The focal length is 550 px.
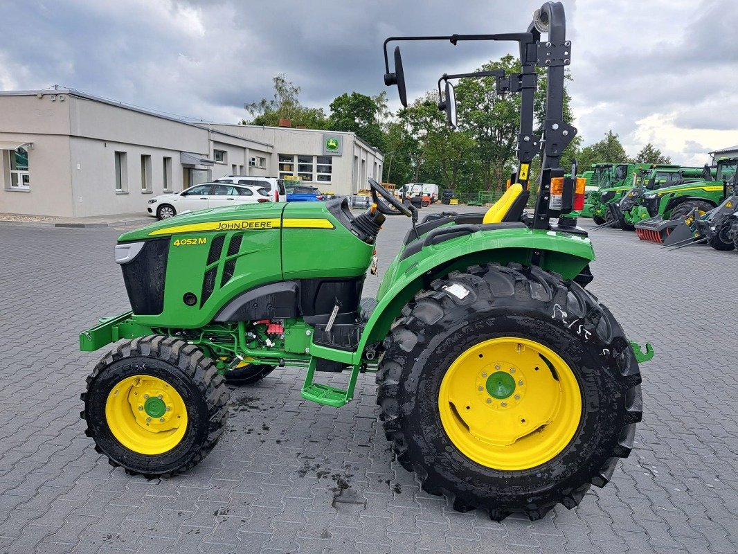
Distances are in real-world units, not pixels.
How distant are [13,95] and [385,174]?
168 feet

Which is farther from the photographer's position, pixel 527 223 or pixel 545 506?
pixel 527 223

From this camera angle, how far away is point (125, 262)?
130 inches

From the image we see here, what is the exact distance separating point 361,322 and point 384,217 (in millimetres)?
667

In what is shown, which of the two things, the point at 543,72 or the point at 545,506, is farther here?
the point at 543,72

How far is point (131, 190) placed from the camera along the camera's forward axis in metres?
22.3

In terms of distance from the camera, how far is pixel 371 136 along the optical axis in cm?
5925

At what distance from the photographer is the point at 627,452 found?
2.70 meters

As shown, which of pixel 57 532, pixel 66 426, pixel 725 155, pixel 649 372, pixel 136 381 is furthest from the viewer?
pixel 725 155

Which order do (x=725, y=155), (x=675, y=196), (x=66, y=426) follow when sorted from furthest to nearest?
(x=725, y=155), (x=675, y=196), (x=66, y=426)

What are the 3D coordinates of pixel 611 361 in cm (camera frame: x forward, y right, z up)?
(263, 116, -40)

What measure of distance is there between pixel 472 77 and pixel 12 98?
20.1 m

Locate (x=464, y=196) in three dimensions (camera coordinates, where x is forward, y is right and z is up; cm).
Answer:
(5131, 886, 750)

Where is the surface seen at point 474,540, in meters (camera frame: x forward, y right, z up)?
(2.67, 0.51, -1.28)

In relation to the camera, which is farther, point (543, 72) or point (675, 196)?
point (675, 196)

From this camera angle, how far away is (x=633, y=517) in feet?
9.51

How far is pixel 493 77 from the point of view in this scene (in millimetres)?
4188

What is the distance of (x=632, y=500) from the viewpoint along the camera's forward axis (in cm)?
307

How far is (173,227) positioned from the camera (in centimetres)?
322

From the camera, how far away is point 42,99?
60.6ft

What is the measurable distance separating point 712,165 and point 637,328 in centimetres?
1673

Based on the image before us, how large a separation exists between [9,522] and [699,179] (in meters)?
25.1

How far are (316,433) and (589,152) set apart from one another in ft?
264
